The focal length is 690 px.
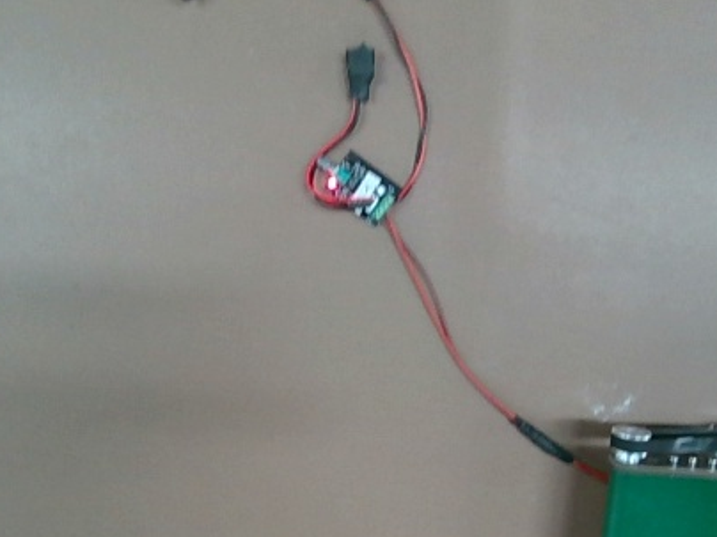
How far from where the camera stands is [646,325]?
0.536 metres

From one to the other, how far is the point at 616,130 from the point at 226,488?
1.371 ft

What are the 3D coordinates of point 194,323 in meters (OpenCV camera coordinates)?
(-0.129, 0.044, 0.543)

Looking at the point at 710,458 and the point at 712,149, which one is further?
the point at 712,149

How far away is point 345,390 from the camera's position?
54.5cm

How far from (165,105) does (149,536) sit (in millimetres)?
345

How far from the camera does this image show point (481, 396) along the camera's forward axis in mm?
543

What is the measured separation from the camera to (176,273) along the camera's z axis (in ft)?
1.775

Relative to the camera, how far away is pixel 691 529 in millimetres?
477

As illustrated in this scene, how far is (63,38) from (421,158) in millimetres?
280

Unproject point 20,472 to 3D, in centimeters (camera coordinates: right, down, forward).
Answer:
(-27.6, 16.7, 55.4)

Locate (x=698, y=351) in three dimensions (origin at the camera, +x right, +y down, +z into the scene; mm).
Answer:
(273, 67, 537)

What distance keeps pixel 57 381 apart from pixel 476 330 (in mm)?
336

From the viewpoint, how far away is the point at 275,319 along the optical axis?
54.2cm

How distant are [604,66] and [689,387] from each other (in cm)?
26.1

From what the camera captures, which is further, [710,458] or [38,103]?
[38,103]

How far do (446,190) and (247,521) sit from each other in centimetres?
31.3

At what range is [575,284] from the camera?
53.6cm

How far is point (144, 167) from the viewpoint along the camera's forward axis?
536mm

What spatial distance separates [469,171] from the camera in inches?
20.93
